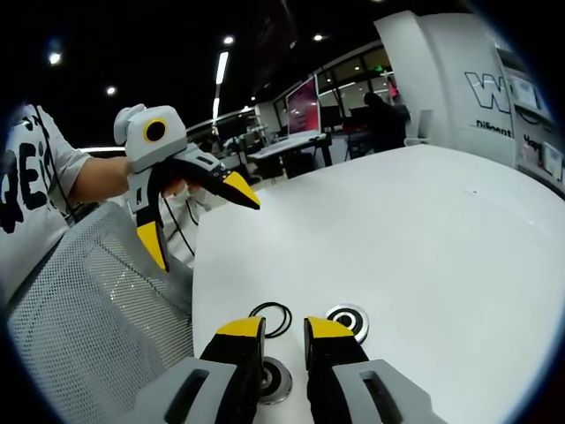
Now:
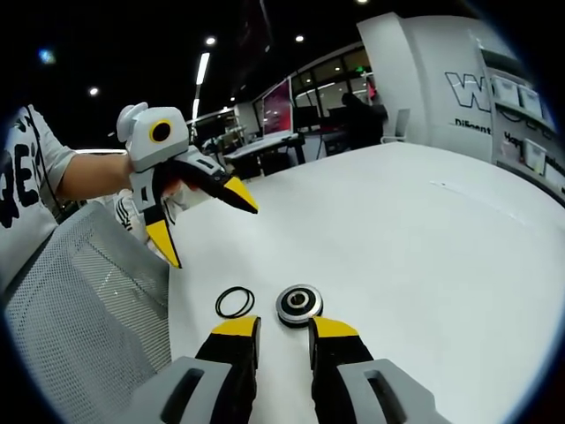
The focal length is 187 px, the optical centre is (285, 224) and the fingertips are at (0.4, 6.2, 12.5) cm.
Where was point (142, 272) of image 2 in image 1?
[161, 277]
